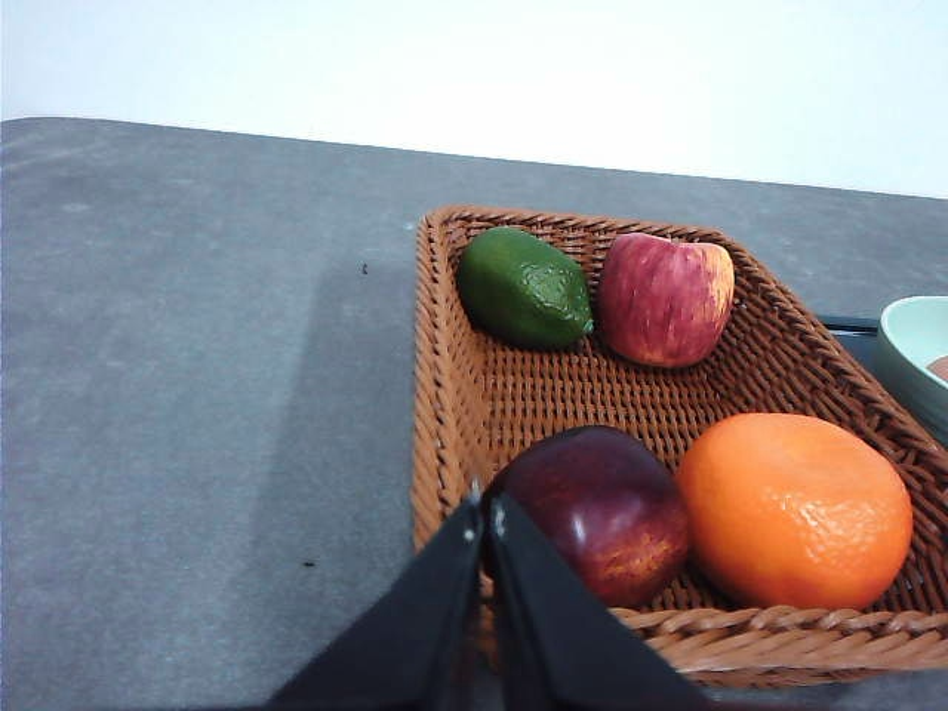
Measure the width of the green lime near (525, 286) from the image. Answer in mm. 58 mm
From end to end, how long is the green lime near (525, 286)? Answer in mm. 82 mm
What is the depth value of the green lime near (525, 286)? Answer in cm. 35 cm
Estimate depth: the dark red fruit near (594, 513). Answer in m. 0.20 m
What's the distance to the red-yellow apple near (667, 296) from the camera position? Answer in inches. 13 in
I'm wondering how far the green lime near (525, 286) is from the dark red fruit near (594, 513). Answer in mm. 171 mm
